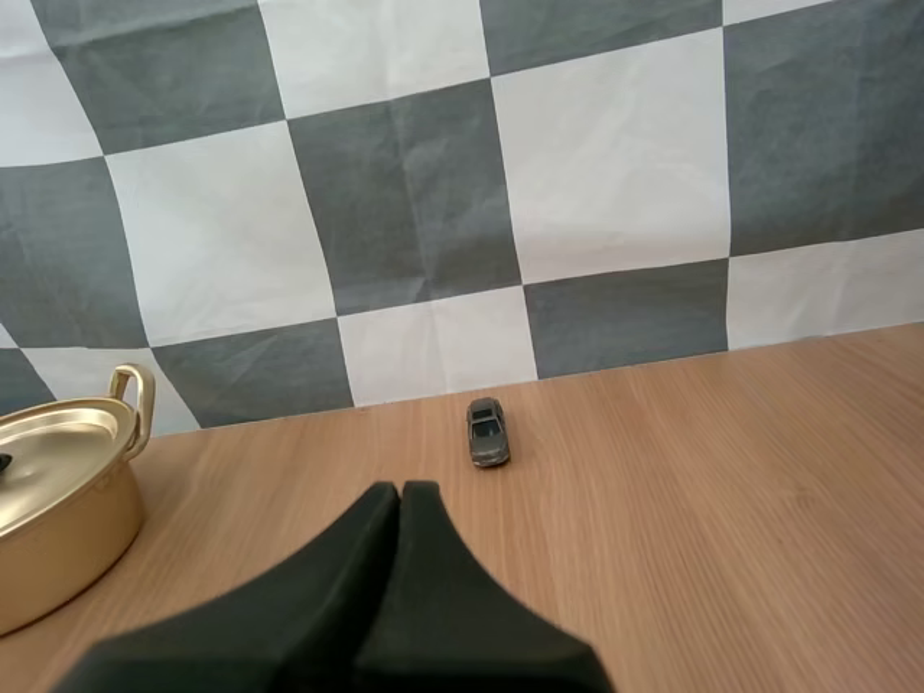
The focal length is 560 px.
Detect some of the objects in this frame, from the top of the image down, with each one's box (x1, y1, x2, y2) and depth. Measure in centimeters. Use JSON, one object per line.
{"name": "gold metal pot", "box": [0, 364, 156, 635], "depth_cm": 30.3}
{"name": "black toy car", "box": [466, 397, 510, 468], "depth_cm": 36.9}

